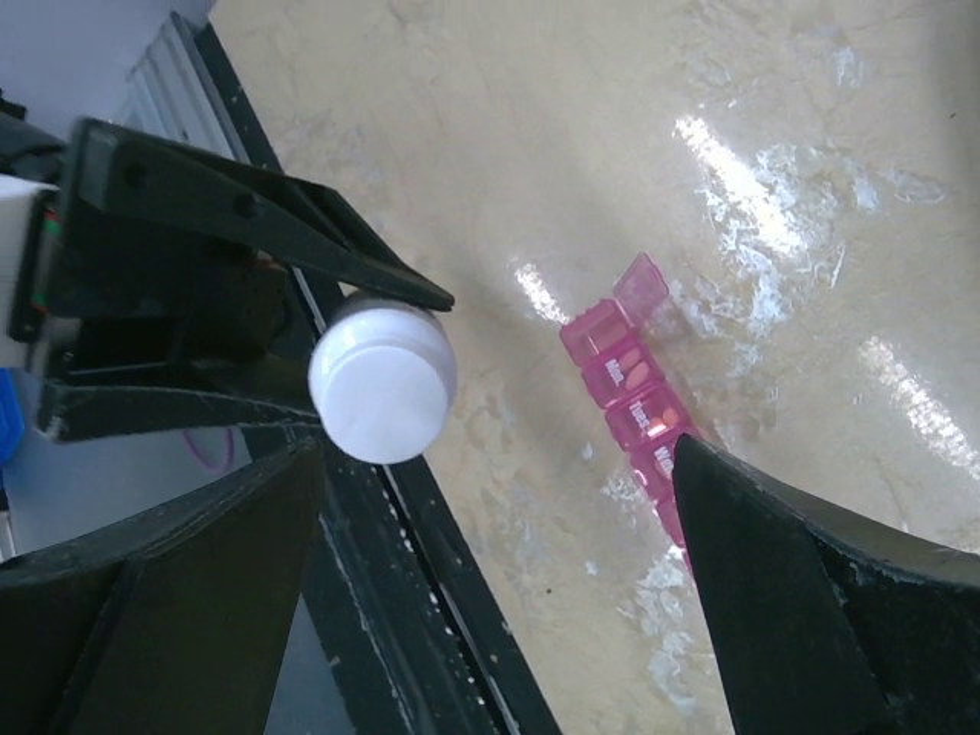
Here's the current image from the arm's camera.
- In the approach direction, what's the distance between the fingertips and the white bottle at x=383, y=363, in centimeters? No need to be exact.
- 4 centimeters
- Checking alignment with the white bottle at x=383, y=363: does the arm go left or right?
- left
